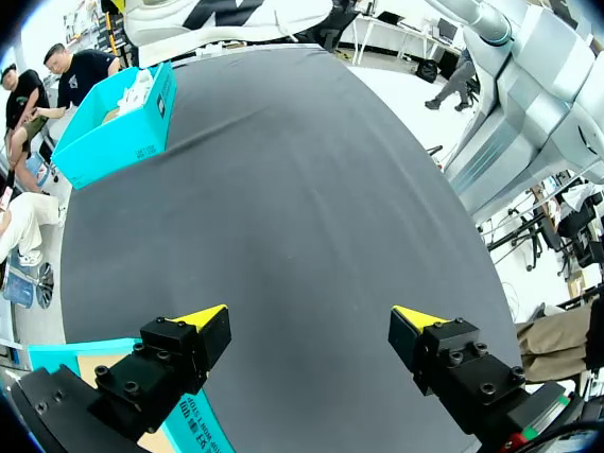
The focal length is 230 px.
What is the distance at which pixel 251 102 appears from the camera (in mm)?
538

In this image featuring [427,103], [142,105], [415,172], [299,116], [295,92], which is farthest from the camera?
[427,103]

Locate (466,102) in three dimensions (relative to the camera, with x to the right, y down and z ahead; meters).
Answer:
(2.297, -1.760, 2.155)

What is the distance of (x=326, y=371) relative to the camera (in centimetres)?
28.3

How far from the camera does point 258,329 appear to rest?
0.995 ft

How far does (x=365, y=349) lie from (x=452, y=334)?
0.937 ft

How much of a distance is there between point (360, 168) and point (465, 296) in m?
0.360

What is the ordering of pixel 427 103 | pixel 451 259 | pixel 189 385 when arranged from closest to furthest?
1. pixel 189 385
2. pixel 451 259
3. pixel 427 103

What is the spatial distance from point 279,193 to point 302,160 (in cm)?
9.6

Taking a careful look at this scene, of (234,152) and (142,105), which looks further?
(234,152)

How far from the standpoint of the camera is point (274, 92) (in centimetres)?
56.9

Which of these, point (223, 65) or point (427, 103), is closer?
point (223, 65)

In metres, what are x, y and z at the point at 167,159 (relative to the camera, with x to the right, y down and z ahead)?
(-0.304, -0.149, 0.422)

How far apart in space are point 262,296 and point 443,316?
32.8cm

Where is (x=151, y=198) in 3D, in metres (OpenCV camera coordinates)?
(-0.304, -0.055, 0.376)

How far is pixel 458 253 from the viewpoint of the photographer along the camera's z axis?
1.303 feet

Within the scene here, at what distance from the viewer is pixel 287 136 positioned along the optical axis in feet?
1.587

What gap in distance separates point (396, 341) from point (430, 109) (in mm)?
2933

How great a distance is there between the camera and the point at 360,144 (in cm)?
49.9

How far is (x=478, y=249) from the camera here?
0.408 metres

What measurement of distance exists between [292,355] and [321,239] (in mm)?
196

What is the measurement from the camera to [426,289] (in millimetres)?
355

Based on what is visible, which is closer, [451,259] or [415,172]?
[451,259]
